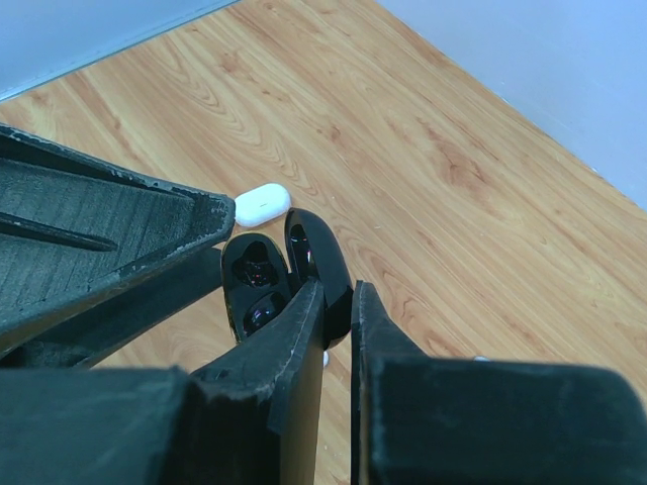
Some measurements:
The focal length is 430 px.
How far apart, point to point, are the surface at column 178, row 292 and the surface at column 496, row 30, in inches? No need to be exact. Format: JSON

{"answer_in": 23}

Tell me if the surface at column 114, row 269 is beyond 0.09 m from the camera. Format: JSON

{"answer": true}

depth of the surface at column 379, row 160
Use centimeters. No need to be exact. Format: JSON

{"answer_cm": 55}

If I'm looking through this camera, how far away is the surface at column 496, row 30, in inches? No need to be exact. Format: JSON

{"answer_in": 22}

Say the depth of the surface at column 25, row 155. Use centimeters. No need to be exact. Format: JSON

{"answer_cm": 13}

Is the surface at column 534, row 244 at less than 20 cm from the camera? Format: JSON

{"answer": false}

